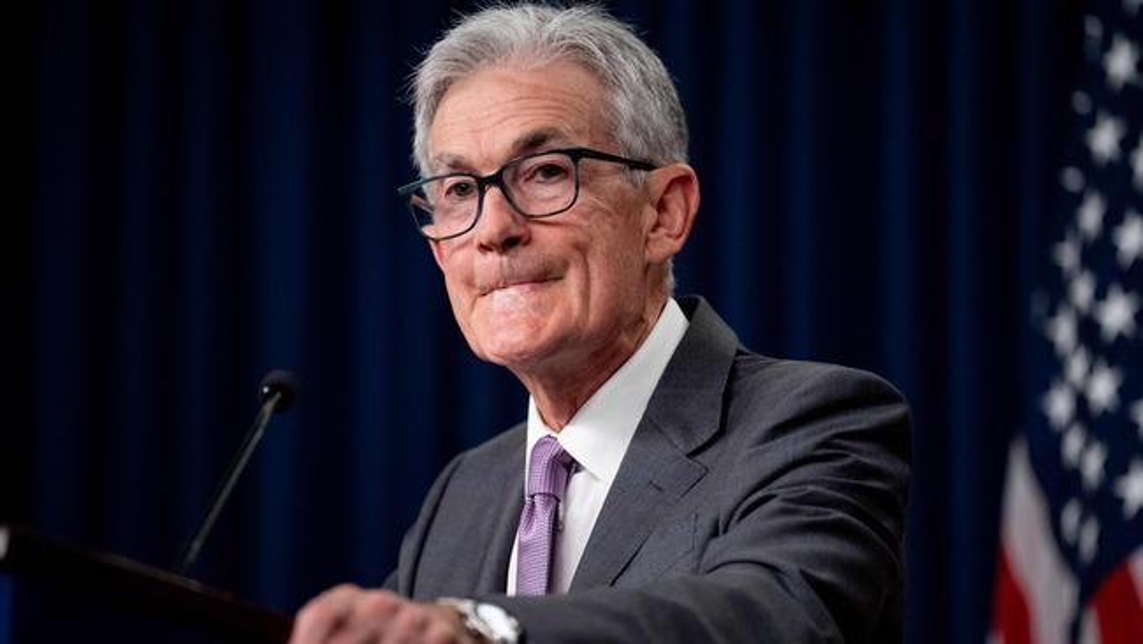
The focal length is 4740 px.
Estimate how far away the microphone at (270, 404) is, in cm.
296.5
